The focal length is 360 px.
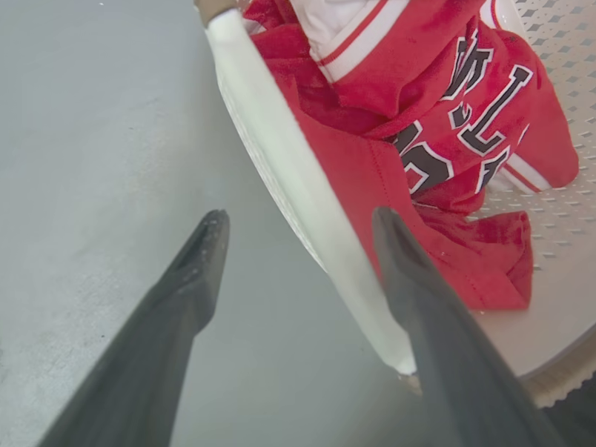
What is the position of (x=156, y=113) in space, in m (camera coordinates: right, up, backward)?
(-0.097, 0.076, -0.248)

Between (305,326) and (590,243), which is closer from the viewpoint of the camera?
(590,243)

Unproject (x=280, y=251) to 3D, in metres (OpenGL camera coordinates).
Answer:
(-0.013, -0.021, -0.282)

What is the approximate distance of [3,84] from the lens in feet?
0.743

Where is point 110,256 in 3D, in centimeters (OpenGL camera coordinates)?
(-13.0, -2.3, -25.8)

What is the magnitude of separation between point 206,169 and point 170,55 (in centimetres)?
8.1

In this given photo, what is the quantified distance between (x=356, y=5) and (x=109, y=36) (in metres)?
0.163

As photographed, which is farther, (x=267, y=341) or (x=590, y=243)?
(x=267, y=341)

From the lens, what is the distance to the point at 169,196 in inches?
10.23

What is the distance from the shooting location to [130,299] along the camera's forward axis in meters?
0.265

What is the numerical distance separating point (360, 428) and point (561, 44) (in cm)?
35.9

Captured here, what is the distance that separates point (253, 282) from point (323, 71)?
0.160m

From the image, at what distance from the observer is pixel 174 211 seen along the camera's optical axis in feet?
0.860

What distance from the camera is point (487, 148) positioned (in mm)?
237

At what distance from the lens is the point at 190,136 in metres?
0.255

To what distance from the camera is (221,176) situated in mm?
265

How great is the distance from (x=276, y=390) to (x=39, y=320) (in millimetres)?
177

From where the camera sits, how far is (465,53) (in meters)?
0.220

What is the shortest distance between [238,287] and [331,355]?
9.7 cm

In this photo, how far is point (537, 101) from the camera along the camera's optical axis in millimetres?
241
